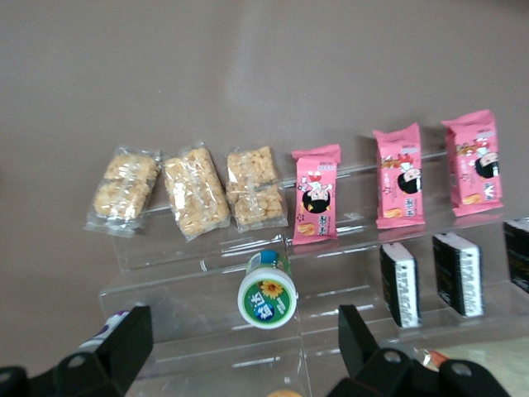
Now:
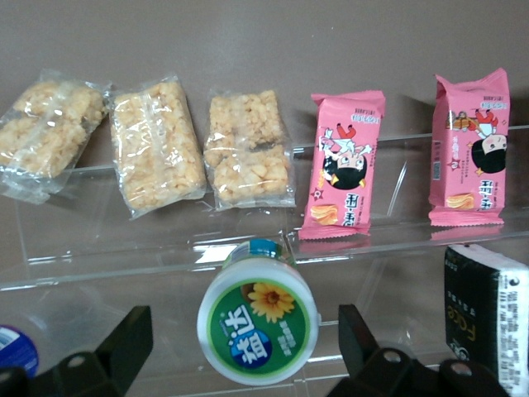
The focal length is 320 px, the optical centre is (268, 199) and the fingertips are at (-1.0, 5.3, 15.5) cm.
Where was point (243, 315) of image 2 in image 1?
[259, 296]
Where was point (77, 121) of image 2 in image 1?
[143, 181]
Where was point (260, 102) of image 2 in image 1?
[260, 155]
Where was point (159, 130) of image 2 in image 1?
[197, 182]
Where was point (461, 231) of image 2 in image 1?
[397, 231]
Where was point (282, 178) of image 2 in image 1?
[278, 209]
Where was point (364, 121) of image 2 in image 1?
[326, 169]
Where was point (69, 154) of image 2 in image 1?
[141, 202]
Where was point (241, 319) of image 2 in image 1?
[258, 298]
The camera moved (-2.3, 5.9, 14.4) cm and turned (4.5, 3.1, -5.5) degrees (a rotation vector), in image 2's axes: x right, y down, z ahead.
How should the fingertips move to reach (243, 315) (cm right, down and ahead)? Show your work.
Same point in image 1: (259, 296)
Lens distortion: small
Corrected for the turn = (259, 296) rotated by (-4.5, -3.1, 5.5) degrees = (230, 322)
Disparity in x = 230 - 243 = -13 px
Pixels from centre = 230 - 268 = -38 px
Depth = (focal length * move right - pixels from centre * move ahead) / disparity = (320 * (-2.3) - (-38) * 14.4) / (-13) = (-736 - (-547.2)) / (-13) = -188.8 / (-13) = 14.5 cm
Right of the camera = (x - centre x) * depth / focal length = (243 - 268) * 14.5 / 320 = -1.1 cm
Down from the camera = (y - centre y) * depth / focal length = (315 - 199) * 14.5 / 320 = 5.3 cm
From the fingertips = (right, down, depth) - fingertips = (-1.1, 5.3, 14.5) - (-1.0, 5.3, 15.5) = (-0.1, 0.0, -1.0) cm
Between the fingers? yes
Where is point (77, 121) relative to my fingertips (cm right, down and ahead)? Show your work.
Same point in image 1: (143, 181)
Lens distortion: small
Corrected for the turn = (143, 181) rotated by (-4.5, -3.1, 5.5) degrees = (124, 193)
Disparity in y = 193 - 121 = 72 px
Pixels from centre = 193 - 199 = -6 px
Depth = (focal length * move down - pixels from centre * move ahead) / disparity = (320 * 5.9 - (-6) * 14.4) / 72 = (1888 - (-86.4)) / 72 = 1974.4 / 72 = 27.4 cm
Right of the camera ~ -16.5 cm
Down from the camera ~ -6.7 cm
From the fingertips = (right, down, depth) - fingertips = (-16.5, -6.7, 27.4) - (-1.0, 5.3, 15.5) = (-15.5, -12.0, 11.9) cm
Between the fingers? no
